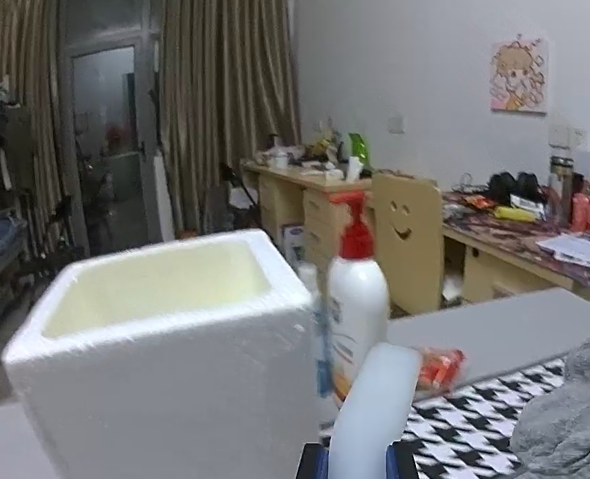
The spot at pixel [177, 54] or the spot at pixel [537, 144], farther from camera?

My answer is the spot at pixel [177, 54].

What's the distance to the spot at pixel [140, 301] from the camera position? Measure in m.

Depth: 0.34 m.

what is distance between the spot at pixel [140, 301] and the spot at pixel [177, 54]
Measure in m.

Estimated: 3.55 m.

